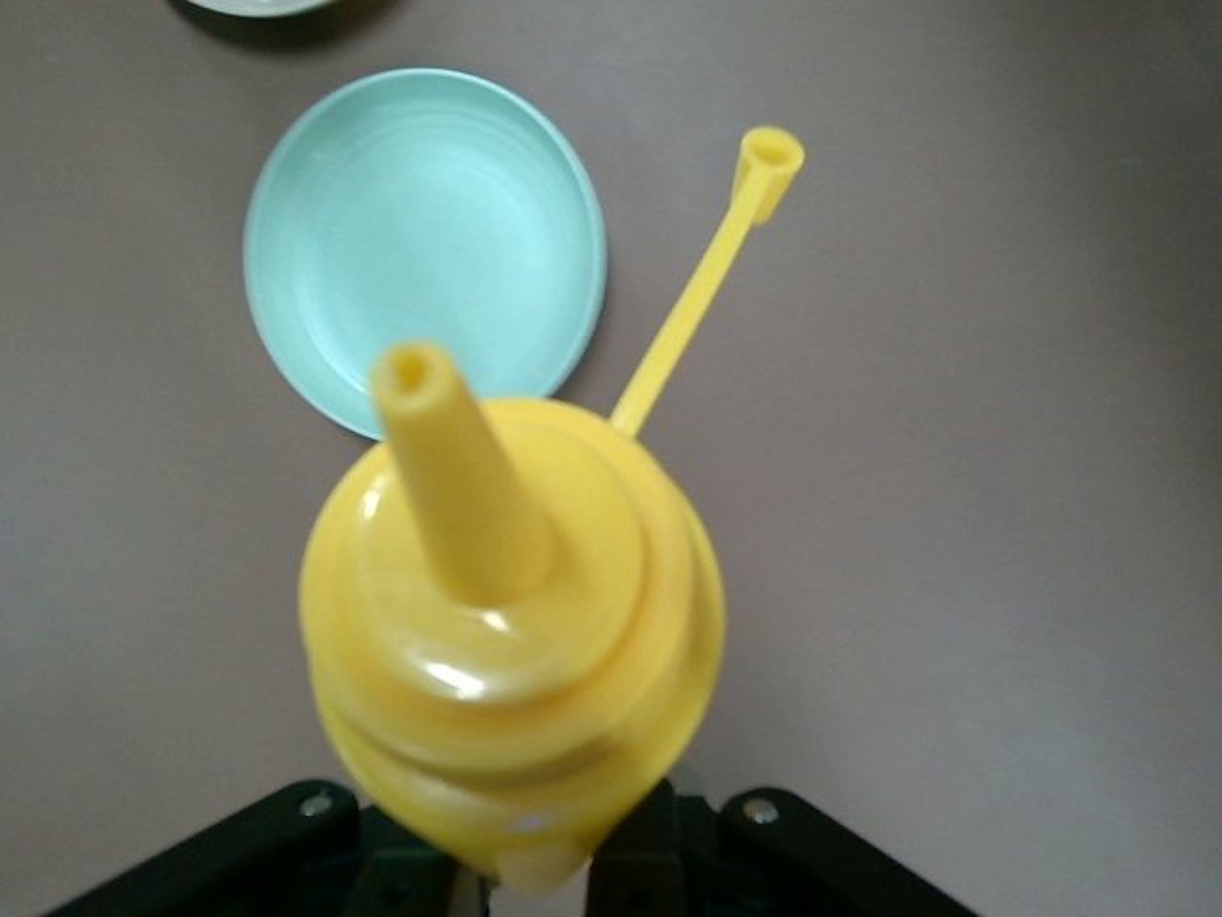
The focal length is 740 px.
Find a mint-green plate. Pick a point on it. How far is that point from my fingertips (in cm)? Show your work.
Where the fingertips would meet: at (566, 730), depth ≈ 16.4 cm
Mint-green plate: at (426, 209), depth ≈ 41.4 cm
Ahead = object depth - fingertip depth = 41.4 - 16.4 = 25.0 cm
Right of the fingertips ≈ -9.5 cm
Down from the fingertips ≈ -20.1 cm
Total distance = sqrt(ahead^2 + right^2 + down^2) = sqrt(25.0^2 + (-9.5)^2 + (-20.1)^2) = 33.5 cm
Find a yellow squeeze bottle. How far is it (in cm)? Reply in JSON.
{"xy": [516, 606], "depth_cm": 7.9}
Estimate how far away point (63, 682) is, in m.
0.474
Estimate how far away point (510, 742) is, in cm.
7.7
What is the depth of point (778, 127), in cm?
39.3
